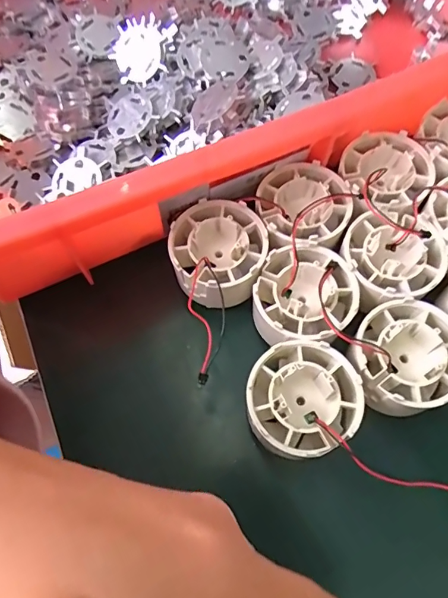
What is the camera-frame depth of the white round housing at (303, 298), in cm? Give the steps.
Opposite edges: (252, 295), (359, 295)
Actual size parallel to the image plane ~ 5.6 cm
Size in the image = 359 - 252 = 107 px
Focal length ~ 450 px
Distance = focal length * actual size / size in the image = 450 * 5.6 / 107 = 23.6 cm
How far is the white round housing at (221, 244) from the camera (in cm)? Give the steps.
Opposite edges: (217, 200), (217, 309)
Actual size parallel to the image plane ~ 6.0 cm
Size in the image = 309 - 200 = 109 px
Distance = focal length * actual size / size in the image = 450 * 6.0 / 109 = 24.8 cm
